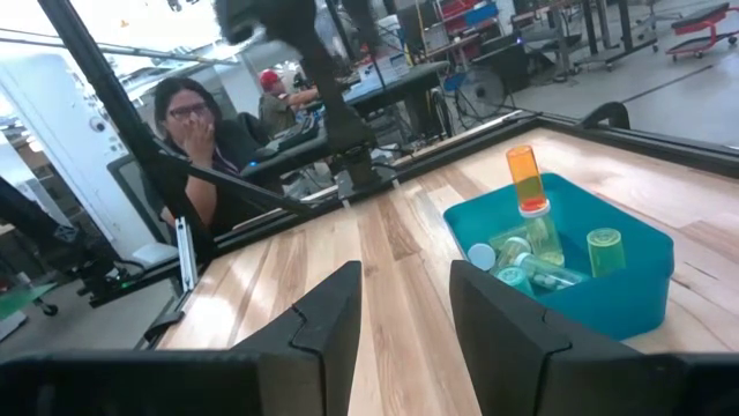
- what depth is the green bottle @ (604, 250) at
A rough figure will do.
- about 11 in
- Is the camera more than 260 in away from the surface at (714, 73)? Write 1 for yes and 0 for no.
- 0
- The surface at (179, 228) or the teal basket @ (601, 303), farther from camera?
- the surface at (179, 228)
- is the orange bottle @ (524, 175) closer than 30 in to the camera
Write 1 for yes and 0 for no.
- 1
- From where the camera is, is the surface at (327, 363) the more distant one compared to the surface at (642, 203)? Write 1 for yes and 0 for no.
- 0
- How far do you reckon the teal basket @ (601, 303) is from the orange bottle @ (524, 175)? A rough figure will do.
- about 5 in
- What distance is the surface at (721, 97) from the camera at? A rough figure will do.
- about 92 in
- If I'm looking through this camera, how far away is the surface at (682, 82)? A rough figure will do.
- about 109 in
